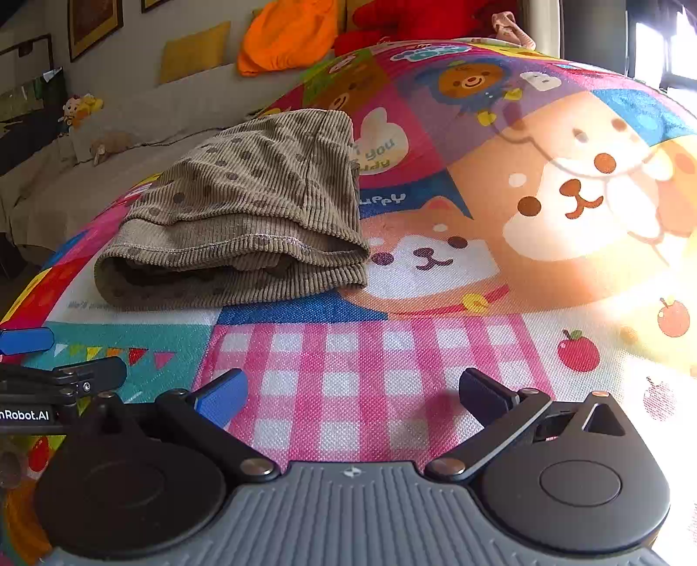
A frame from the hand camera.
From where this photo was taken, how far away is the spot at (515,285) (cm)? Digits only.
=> 21.1
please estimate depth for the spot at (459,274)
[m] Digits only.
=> 0.225
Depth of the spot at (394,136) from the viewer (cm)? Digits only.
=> 38.6
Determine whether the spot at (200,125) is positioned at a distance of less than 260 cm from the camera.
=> yep
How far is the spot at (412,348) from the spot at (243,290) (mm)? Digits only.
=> 118
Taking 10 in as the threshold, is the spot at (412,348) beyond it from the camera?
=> nope
